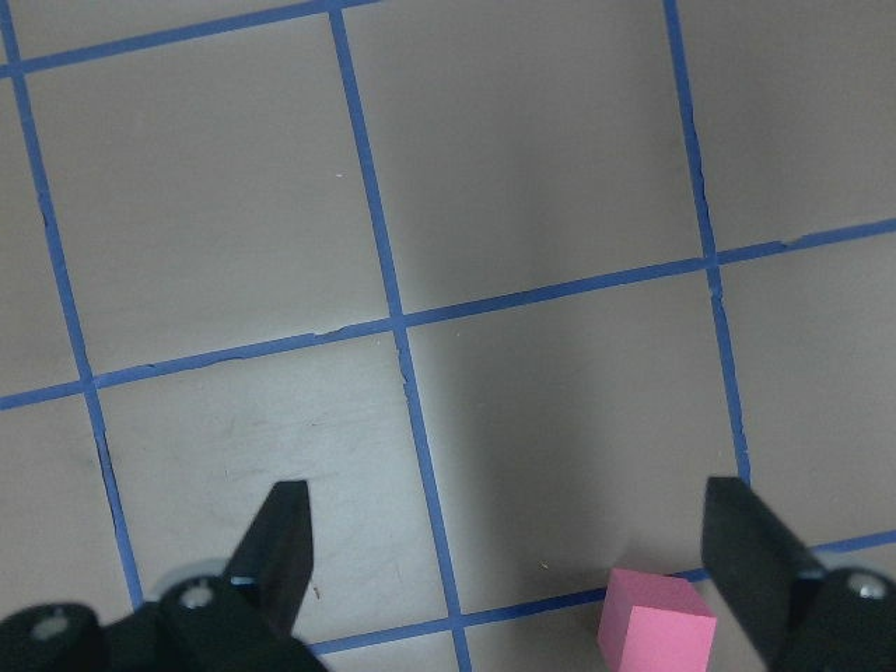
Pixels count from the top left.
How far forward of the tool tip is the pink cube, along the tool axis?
Roughly 0.252 m.
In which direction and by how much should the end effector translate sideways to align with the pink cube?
0.119 m to the right.
